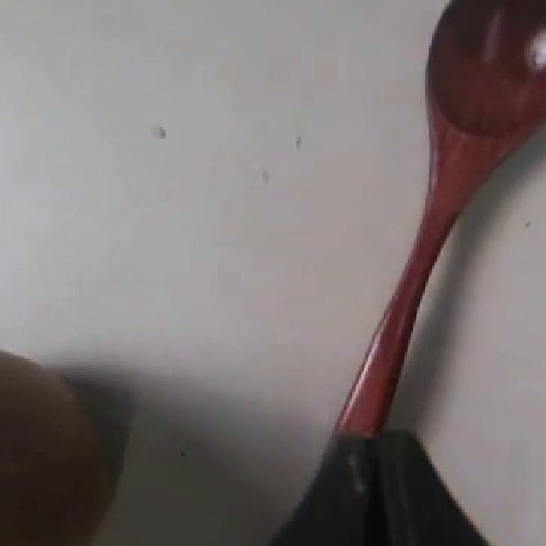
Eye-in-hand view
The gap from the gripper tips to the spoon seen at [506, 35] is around 137mm.
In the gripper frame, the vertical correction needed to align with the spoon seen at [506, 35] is 66mm up.
